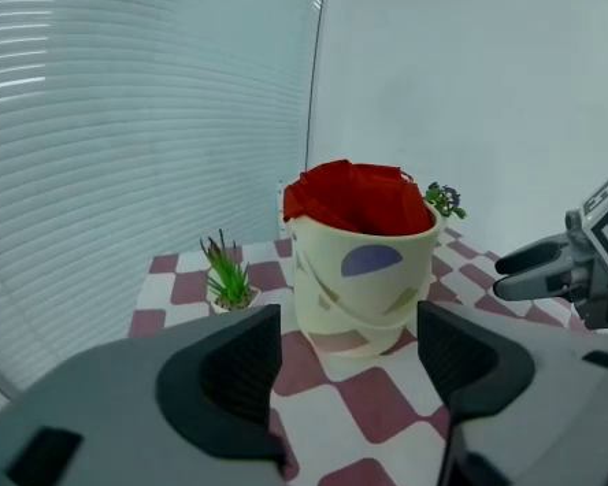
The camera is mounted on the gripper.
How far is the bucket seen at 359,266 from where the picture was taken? 17.7 centimeters
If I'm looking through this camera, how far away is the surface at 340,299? 20.5 centimeters
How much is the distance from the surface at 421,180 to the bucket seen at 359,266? 81.6 centimeters
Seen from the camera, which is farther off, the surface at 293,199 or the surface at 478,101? the surface at 478,101
